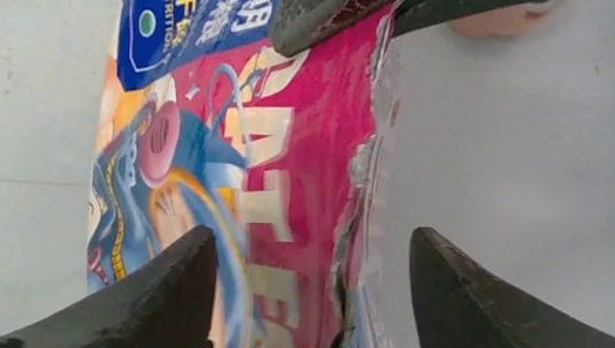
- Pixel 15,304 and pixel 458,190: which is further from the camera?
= pixel 458,190
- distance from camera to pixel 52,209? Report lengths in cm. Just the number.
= 36.0
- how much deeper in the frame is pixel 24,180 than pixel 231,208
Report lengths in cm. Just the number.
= 18.8
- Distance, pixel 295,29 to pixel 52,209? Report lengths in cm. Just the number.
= 26.8
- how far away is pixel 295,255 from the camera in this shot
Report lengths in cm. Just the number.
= 14.2
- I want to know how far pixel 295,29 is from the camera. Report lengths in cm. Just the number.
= 14.6
